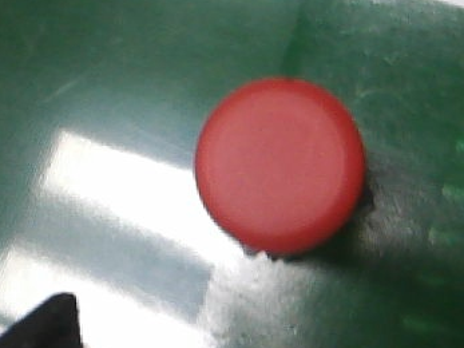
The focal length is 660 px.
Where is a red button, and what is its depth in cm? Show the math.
Location: (282, 165)
Opposite edges: (219, 103), (343, 227)
Apparent size = √((343 − 219)² + (227 − 103)²) = 175 px
Physical size ≈ 4.0 cm
Depth = focal length × physical size ÷ apparent size = 660 × 4.0 ÷ 175 = 15.1 cm
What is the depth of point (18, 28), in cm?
23.4
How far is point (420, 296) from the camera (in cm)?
20.7
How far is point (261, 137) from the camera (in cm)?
14.6
